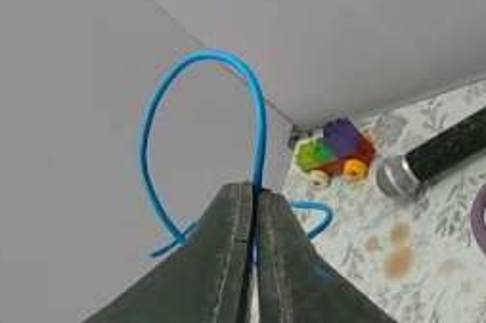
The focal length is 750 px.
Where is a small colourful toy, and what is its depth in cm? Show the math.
Location: (343, 151)
Opposite edges: (321, 138), (356, 181)
Apparent size = sqrt((356 - 321)^2 + (181 - 138)^2) = 55 px
True size ≈ 7.2 cm
Depth = focal length * true size / apparent size = 750 * 7.2 / 55 = 98.2 cm
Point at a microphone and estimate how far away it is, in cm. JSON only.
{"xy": [398, 174], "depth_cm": 86.7}
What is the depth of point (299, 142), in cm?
115.0
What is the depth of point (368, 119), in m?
1.046
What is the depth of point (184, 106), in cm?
102.6
